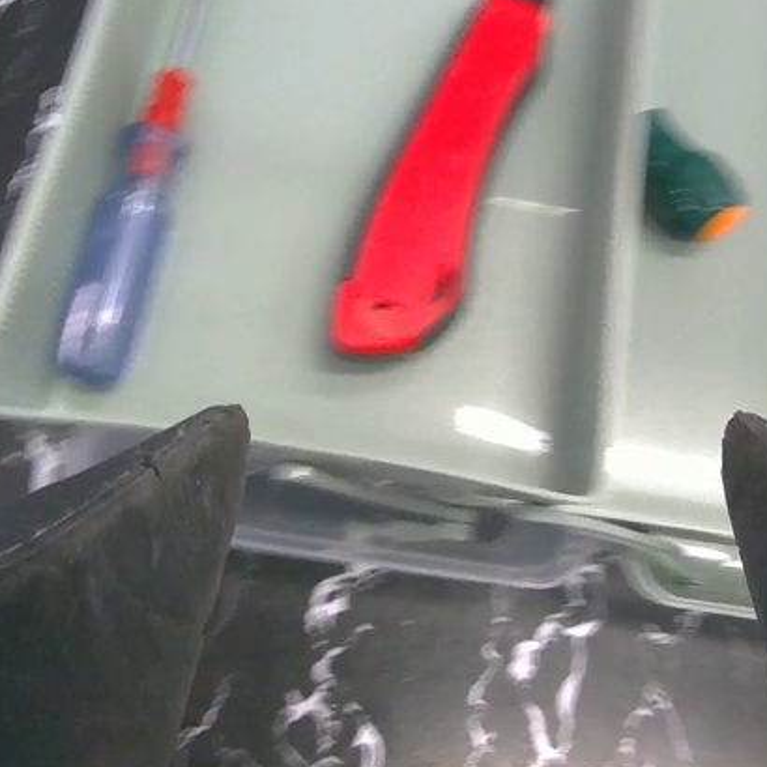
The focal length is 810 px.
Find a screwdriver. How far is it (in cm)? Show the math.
Location: (131, 219)
Edges: (122, 146), (182, 164)
Span in the image = √((182 − 122)² + (164 − 146)²) = 63 px
Real span ≈ 1.9 cm
Depth = focal length × real span ÷ span in the image = 810 × 1.9 ÷ 63 = 24.4 cm
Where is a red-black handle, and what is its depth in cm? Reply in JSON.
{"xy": [395, 300], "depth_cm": 24.5}
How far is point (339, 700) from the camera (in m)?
0.406
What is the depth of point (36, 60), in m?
0.471
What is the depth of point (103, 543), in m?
0.095
